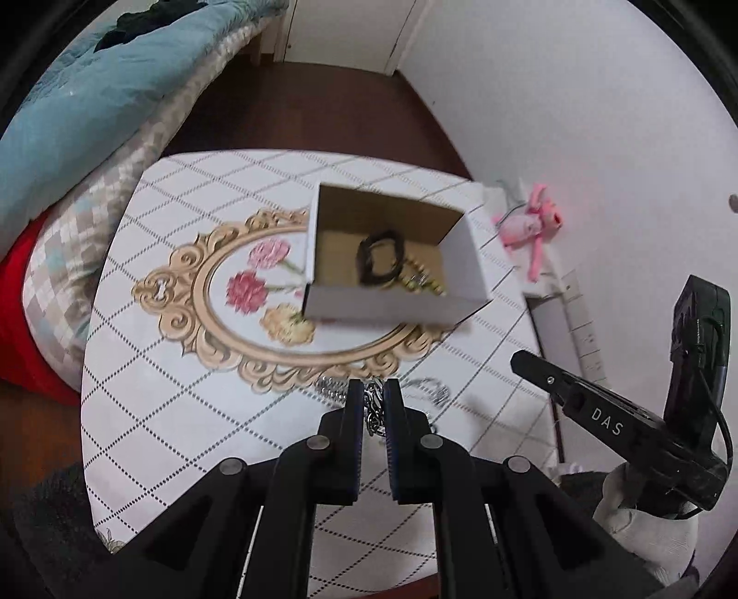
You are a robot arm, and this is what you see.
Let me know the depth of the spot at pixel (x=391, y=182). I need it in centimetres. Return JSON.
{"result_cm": 39.1}
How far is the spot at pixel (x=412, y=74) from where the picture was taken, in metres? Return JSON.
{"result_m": 1.437}
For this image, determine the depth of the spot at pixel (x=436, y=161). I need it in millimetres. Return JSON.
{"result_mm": 1238}
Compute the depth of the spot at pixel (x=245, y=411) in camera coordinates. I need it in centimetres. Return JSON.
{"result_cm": 22.2}
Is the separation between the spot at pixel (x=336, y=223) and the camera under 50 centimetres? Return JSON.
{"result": true}
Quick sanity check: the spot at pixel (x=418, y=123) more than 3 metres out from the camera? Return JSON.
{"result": false}
